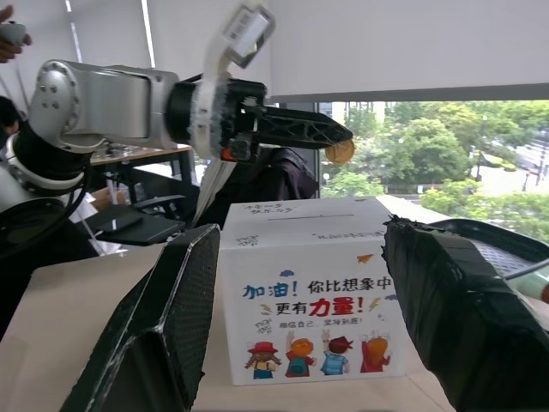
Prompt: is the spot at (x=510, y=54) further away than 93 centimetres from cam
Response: no

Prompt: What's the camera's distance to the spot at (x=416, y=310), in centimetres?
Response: It's 7.9 centimetres away.

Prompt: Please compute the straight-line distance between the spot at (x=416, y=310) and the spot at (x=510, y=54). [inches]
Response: The distance is about 23.3 inches.

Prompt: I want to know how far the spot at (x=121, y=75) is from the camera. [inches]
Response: 9.8 inches, roughly.

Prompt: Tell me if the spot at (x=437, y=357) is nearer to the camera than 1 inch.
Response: no

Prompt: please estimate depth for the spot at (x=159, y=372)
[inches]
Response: I'd estimate 2.4 inches.

